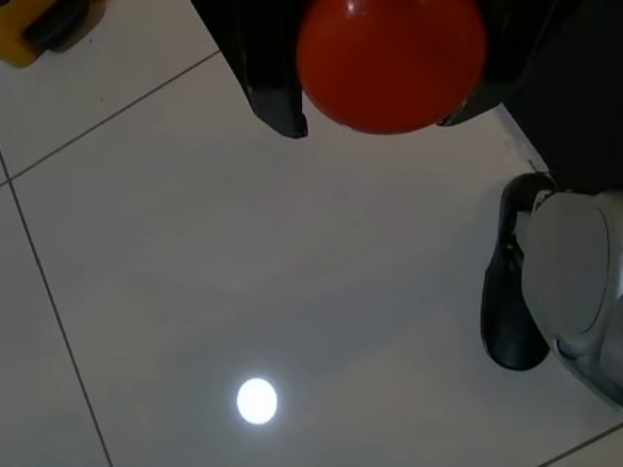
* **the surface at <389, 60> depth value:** 69 mm
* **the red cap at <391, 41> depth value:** 67 mm
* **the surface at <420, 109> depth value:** 73 mm
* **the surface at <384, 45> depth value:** 68 mm
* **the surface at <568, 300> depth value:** 288 mm
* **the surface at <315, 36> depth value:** 69 mm
